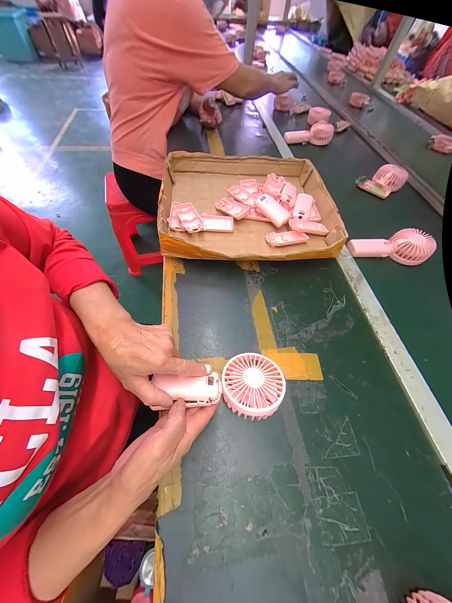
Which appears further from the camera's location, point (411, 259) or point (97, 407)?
point (411, 259)

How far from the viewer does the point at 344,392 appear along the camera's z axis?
1.049ft

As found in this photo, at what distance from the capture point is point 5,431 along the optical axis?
6.31 inches

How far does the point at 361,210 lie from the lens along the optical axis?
2.148ft

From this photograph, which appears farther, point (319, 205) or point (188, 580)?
point (319, 205)

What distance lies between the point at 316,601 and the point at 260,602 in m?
0.062

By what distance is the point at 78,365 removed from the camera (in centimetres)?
23.5

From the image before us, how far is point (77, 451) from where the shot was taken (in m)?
0.265

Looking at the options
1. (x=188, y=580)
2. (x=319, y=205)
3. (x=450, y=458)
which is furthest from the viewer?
(x=319, y=205)

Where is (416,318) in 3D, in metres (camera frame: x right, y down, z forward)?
(0.422, 0.038, 0.428)

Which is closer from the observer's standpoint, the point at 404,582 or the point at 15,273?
the point at 15,273

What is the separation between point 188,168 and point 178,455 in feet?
2.109

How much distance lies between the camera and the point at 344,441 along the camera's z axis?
28.6 cm

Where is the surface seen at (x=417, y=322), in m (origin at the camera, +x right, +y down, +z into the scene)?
(0.423, 0.047, 0.428)

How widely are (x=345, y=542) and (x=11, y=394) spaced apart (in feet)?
1.314

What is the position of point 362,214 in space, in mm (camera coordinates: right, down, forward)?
(467, -299, 662)

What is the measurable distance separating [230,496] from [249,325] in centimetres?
23.9

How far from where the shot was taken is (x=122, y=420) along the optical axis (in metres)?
0.316

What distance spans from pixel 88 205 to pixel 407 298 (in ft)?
6.751

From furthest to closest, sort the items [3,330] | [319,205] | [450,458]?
[319,205]
[450,458]
[3,330]

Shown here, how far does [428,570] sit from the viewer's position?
0.231 metres

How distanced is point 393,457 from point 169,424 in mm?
327

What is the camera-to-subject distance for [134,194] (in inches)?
30.40
